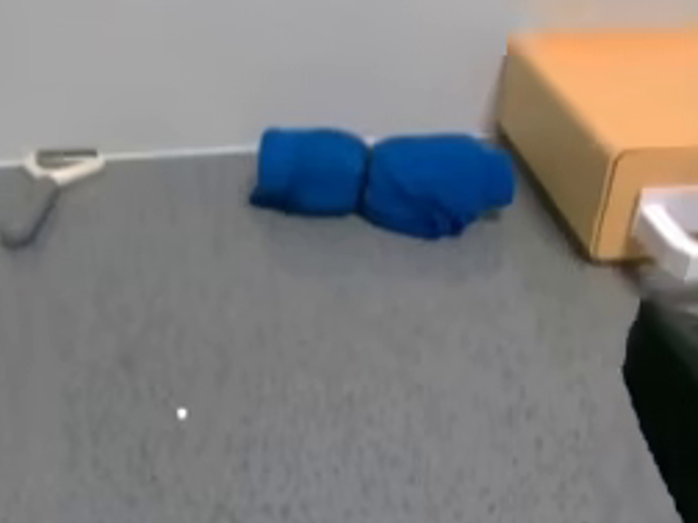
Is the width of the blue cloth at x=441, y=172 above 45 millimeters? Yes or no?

yes

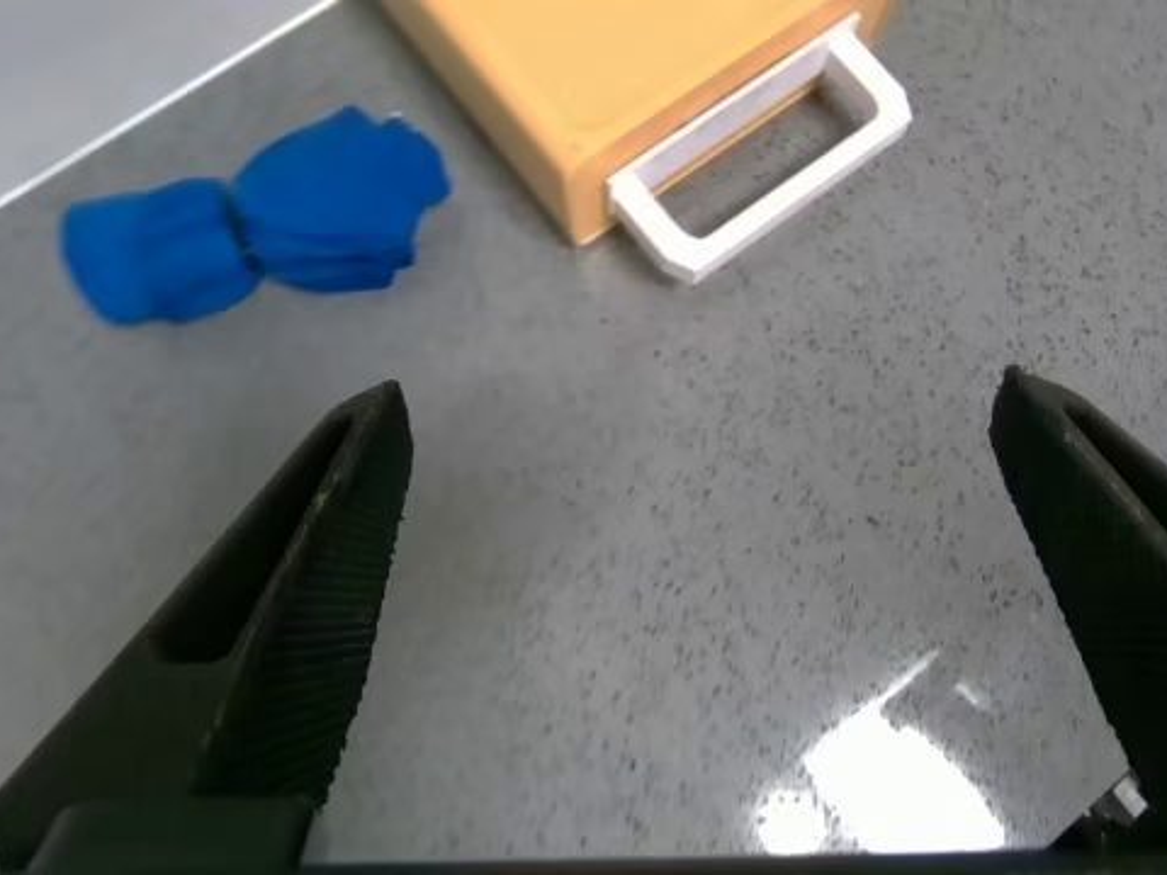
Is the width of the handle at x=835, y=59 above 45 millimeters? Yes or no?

yes

